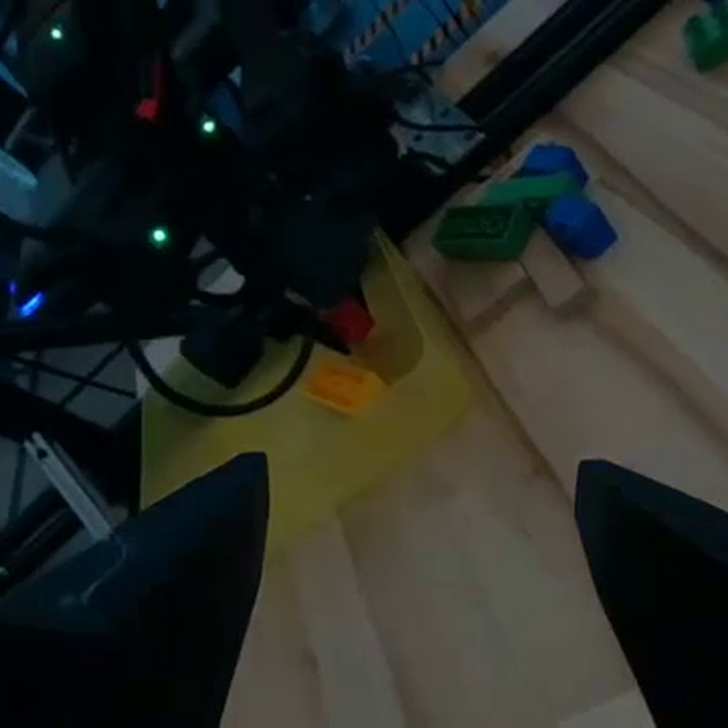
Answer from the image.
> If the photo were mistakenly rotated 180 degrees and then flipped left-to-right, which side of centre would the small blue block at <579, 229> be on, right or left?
right
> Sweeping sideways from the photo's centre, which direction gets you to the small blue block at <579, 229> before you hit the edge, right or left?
right
